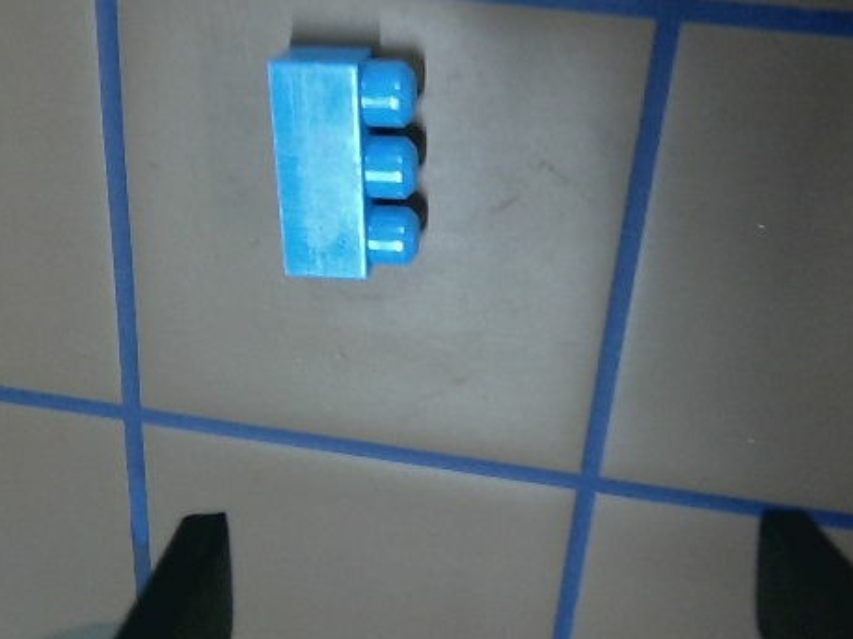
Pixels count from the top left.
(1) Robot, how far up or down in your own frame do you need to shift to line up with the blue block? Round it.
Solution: Up 8 cm
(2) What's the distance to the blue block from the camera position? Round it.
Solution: 34 cm
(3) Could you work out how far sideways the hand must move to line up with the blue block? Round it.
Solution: Left 5 cm
